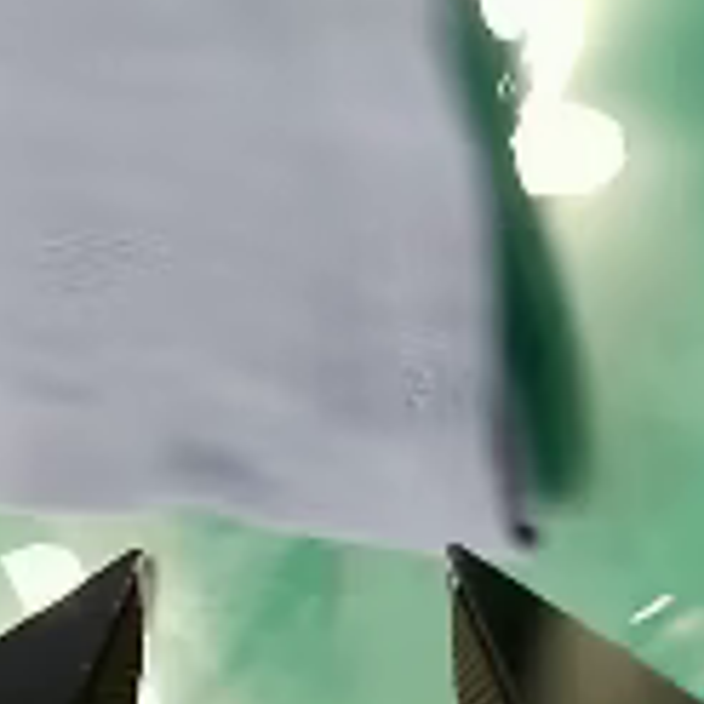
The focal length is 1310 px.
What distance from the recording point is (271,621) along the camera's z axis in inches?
12.23

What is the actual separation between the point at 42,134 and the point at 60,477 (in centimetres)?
9.1

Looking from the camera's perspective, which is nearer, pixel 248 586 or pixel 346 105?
pixel 346 105

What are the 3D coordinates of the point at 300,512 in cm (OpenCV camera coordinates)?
(-1.1, 3.4, 28.0)

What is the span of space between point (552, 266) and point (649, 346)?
0.071 feet

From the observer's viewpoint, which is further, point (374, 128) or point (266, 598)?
point (266, 598)

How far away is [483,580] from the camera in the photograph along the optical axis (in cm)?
15.8

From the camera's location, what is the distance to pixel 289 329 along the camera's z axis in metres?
0.252

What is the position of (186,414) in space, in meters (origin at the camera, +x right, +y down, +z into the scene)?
(-0.035, 0.013, 0.276)

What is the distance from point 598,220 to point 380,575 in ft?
0.337

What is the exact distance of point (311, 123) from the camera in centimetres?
22.7

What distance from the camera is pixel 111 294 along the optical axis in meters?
0.264

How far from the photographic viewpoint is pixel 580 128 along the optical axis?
0.212 meters

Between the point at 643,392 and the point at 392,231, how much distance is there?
52 millimetres

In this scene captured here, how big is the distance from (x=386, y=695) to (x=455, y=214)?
0.134 meters

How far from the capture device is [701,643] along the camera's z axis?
26.2 cm

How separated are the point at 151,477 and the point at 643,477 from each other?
10.9 cm

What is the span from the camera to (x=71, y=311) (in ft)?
0.885

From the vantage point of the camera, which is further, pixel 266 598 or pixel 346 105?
pixel 266 598

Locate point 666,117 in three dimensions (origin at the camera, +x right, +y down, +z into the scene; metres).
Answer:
(0.048, -0.036, 0.207)

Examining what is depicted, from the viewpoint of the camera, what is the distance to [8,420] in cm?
29.8
